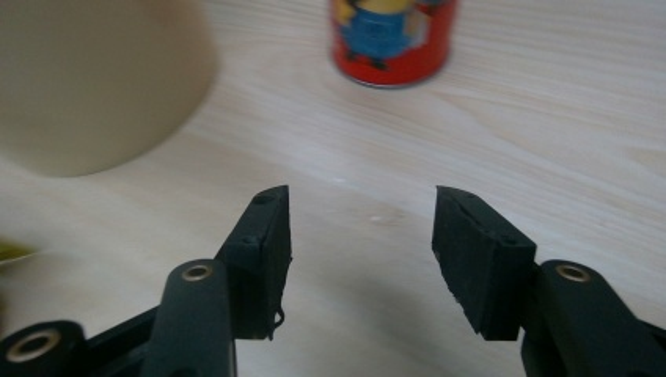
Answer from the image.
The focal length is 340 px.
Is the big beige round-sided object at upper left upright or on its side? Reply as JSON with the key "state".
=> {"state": "upright"}
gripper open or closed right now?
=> Open, nothing between the jaws
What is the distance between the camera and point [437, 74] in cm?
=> ~18.0 cm.
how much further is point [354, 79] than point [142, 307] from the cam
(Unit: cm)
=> ~5.0 cm.
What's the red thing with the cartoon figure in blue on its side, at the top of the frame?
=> It looks like a red can with a cartoon figure printed on it.
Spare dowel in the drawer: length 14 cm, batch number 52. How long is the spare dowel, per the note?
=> 14 cm
